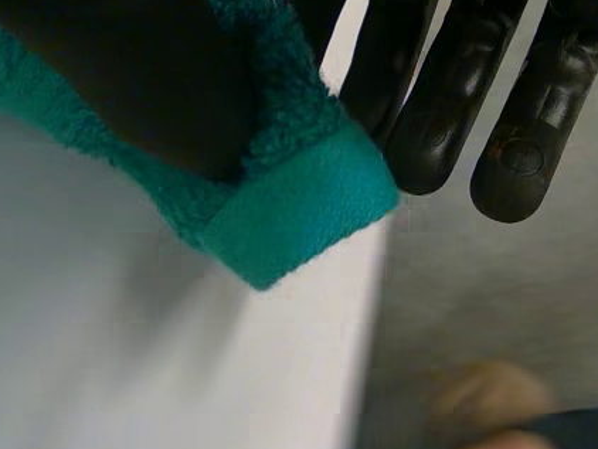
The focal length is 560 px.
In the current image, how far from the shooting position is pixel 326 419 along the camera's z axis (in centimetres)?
30.7

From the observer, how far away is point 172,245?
0.253 meters

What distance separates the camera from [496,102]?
25.48 inches

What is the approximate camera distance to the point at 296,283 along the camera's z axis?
0.314 meters

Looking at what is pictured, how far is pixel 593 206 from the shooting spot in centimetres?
69.9

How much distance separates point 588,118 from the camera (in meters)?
0.627

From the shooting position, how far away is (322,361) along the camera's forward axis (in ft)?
1.036
